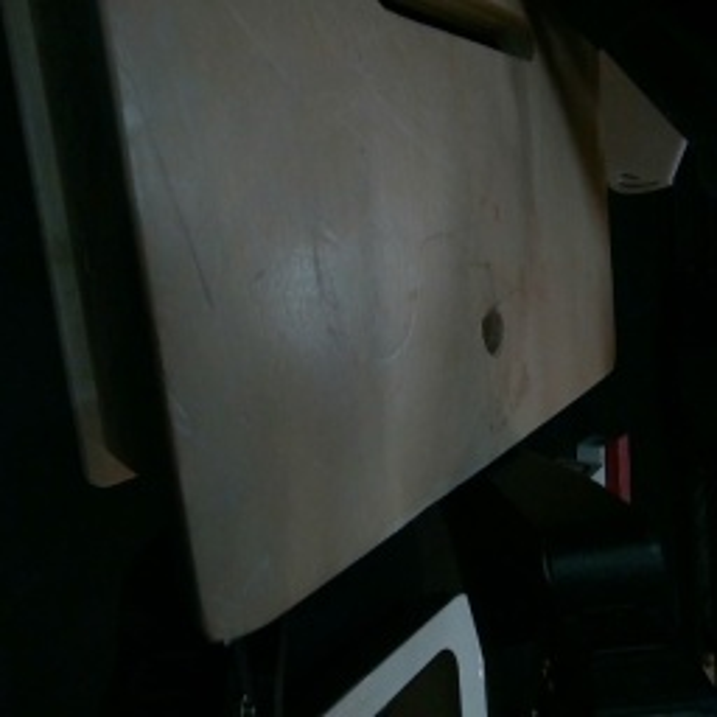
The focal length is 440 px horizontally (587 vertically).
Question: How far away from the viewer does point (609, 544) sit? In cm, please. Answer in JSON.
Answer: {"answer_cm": 7.2}

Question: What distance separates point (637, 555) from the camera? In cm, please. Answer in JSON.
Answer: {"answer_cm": 7.2}

